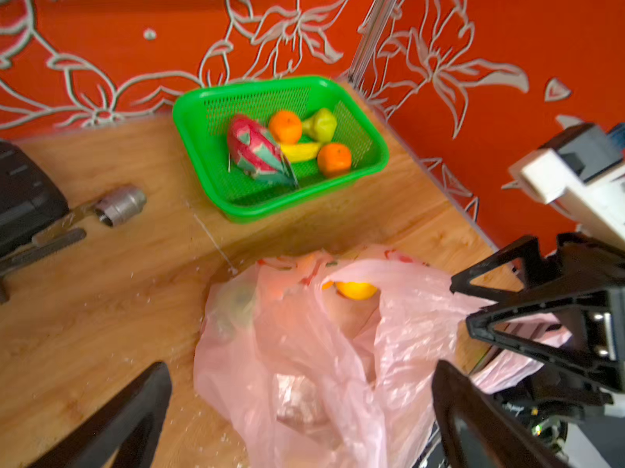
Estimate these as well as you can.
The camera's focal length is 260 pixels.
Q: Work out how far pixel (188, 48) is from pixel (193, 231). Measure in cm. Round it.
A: 34
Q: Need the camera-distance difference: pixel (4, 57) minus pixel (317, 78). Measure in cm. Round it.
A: -24
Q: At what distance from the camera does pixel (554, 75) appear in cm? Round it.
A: 52
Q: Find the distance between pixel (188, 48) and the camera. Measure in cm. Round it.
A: 49
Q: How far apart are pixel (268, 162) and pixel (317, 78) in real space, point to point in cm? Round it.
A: 24
